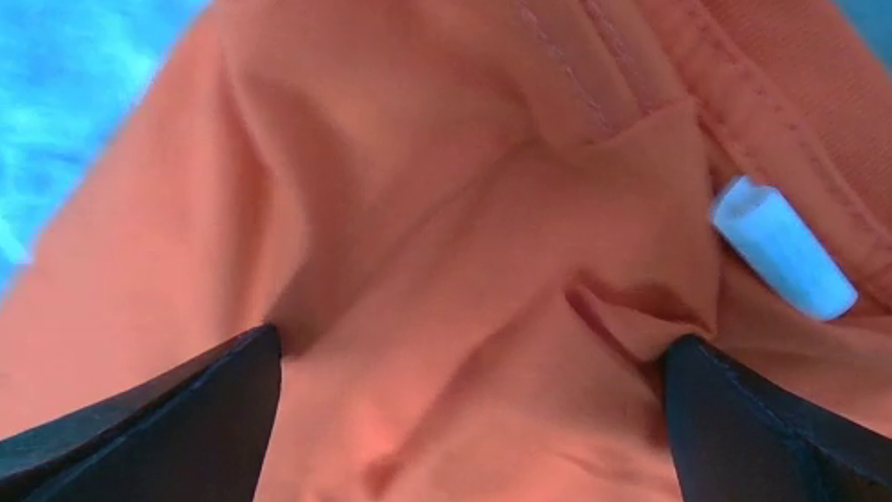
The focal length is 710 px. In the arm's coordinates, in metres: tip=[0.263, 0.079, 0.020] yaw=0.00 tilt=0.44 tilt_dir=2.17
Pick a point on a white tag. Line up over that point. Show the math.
White tag: at (757, 221)
Where the gripper would land: (467, 346)
Error right in the image: about 0.052 m
Error up in the image: about 0.035 m
Image right, in the arm's axes = (cos(yaw), sin(yaw)) = (cos(0.00), sin(0.00)) = (1.000, 0.000)
Image up, in the arm's axes = (-sin(yaw), cos(yaw)) = (0.000, 1.000)
Move = error right * image right + error up * image up = 0.052 * (1.000, 0.000) + 0.035 * (0.000, 1.000) = (0.052, 0.035) m
Goal = tip + move = (0.263, 0.079) + (0.052, 0.035) = (0.315, 0.114) m
Distance to move = sqrt(0.052^2 + 0.035^2) = 0.063 m
Lined up to begin with (within 0.02 m)? 0.063 >= 0.02, so no
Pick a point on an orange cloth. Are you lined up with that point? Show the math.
Orange cloth: at (484, 62)
Where the gripper would land: (467, 346)
Error right in the image: about 0.003 m
Error up in the image: about 0.058 m
Image right, in the arm's axes = (cos(yaw), sin(yaw)) = (cos(0.00), sin(0.00)) = (1.000, 0.000)
Image up, in the arm's axes = (-sin(yaw), cos(yaw)) = (0.000, 1.000)
Move = error right * image right + error up * image up = 0.003 * (1.000, 0.000) + 0.058 * (0.000, 1.000) = (0.003, 0.058) m
Goal = tip + move = (0.263, 0.079) + (0.003, 0.058) = (0.266, 0.137) m
Distance to move = sqrt(0.003^2 + 0.058^2) = 0.058 m
Lined up (within 0.02 m)? 0.058 >= 0.02, so no
